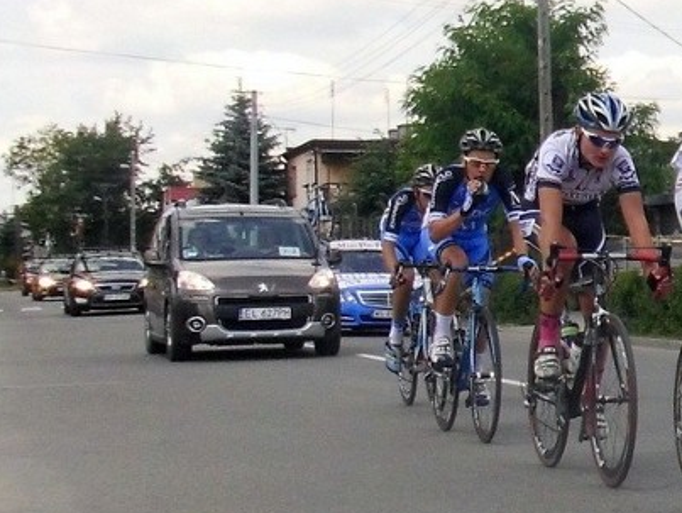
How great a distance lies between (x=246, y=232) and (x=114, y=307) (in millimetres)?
22863

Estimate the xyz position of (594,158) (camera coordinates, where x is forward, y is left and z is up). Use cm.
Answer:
(853, -120, 47)

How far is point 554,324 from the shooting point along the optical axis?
347 inches

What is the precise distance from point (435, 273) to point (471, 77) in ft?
115

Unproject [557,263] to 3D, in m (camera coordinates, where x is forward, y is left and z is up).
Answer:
(8.39, -1.01, -0.03)

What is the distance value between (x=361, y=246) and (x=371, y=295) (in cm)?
252

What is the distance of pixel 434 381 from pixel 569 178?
3.18 meters

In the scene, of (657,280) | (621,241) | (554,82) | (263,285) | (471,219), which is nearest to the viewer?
(657,280)

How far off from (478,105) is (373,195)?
28.9 meters

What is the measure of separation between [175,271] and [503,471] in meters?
12.2

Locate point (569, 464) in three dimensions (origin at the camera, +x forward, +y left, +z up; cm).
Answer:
(936, -119, -108)

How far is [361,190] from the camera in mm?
75891

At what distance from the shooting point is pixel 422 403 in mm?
13461

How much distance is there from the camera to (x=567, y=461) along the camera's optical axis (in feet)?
31.2

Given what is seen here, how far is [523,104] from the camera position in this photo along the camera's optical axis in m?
46.8

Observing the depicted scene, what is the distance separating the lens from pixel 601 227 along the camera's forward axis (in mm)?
9212

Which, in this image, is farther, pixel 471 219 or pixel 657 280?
pixel 471 219

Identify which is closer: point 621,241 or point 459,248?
point 459,248

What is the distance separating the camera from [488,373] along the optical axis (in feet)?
34.8

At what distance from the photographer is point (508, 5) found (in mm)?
46755

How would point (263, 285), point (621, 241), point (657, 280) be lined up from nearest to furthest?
1. point (657, 280)
2. point (263, 285)
3. point (621, 241)

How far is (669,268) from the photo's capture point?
810 cm

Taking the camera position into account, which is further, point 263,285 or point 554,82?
point 554,82
